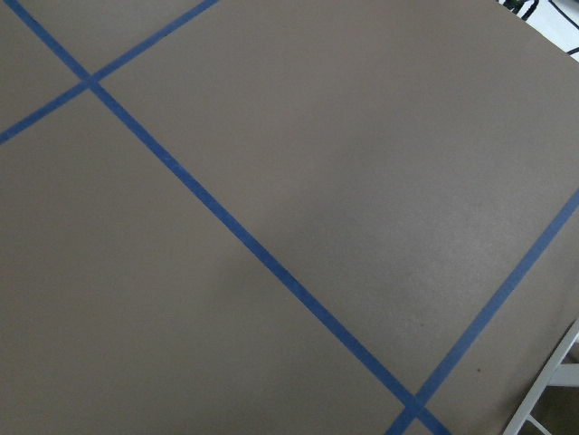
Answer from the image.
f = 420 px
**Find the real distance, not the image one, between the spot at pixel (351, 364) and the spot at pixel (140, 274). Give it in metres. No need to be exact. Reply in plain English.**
Going straight from the spot at pixel (351, 364) to the spot at pixel (140, 274) covers 0.18 metres.

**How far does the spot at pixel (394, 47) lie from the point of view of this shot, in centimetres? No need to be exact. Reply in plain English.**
Relative to the camera, the spot at pixel (394, 47) sits at a depth of 44 centimetres.

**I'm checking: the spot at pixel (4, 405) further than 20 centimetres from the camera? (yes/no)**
yes

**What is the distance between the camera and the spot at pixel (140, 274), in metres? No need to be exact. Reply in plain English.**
From where the picture was taken, the spot at pixel (140, 274) is about 0.33 metres away.

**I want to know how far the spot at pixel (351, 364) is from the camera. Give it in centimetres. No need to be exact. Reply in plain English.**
The spot at pixel (351, 364) has a depth from the camera of 32 centimetres.

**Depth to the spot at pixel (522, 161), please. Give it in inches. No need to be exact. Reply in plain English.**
The distance between the lens and the spot at pixel (522, 161) is 16 inches.

